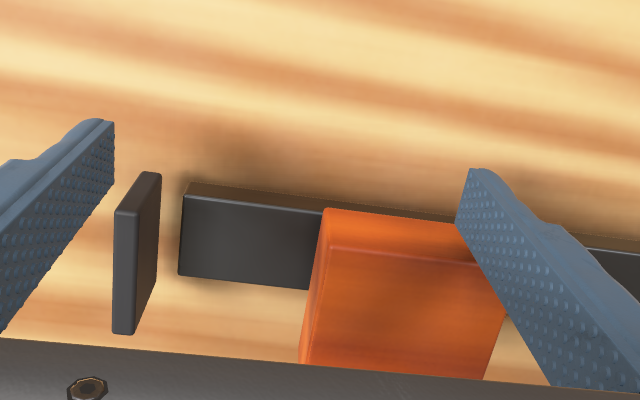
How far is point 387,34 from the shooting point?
260 millimetres

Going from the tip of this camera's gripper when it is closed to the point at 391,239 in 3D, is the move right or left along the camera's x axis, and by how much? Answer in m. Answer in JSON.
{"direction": "right", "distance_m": 0.037}

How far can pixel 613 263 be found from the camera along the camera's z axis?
284 mm

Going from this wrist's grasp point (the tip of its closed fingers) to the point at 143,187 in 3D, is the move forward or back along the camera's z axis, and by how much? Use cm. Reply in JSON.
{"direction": "forward", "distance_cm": 3.2}

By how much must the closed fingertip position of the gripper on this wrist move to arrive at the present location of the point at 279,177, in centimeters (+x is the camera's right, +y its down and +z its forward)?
(-1.1, -0.2, 7.8)

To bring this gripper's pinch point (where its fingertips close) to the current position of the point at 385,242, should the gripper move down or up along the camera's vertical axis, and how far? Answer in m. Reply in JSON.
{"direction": "down", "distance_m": 0.025}

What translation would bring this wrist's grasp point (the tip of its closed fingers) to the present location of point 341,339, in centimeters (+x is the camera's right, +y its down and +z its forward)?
(1.8, 6.4, 1.3)

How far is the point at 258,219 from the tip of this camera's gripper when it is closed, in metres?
0.064

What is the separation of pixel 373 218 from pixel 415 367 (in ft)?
0.207

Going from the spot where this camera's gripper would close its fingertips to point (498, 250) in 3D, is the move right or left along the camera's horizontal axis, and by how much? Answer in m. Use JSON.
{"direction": "right", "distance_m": 0.066}

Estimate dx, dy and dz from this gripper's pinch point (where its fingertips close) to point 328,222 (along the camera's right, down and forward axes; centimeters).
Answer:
(1.3, 1.8, 1.4)

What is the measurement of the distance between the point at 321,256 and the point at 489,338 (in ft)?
0.246

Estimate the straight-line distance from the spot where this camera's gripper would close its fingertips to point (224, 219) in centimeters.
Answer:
6.9

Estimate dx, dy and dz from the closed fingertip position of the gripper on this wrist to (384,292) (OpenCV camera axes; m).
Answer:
(0.034, 0.044, 0.005)

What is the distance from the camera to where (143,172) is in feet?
0.837

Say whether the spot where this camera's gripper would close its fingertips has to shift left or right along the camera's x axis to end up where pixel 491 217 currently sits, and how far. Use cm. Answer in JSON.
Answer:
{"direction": "right", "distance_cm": 6.6}

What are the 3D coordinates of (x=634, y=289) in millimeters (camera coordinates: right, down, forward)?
(164, 47, 291)

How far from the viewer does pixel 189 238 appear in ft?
0.879

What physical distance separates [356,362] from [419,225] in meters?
0.061

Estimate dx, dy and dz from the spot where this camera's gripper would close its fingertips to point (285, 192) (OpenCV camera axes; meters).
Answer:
(-0.008, 0.005, 0.082)
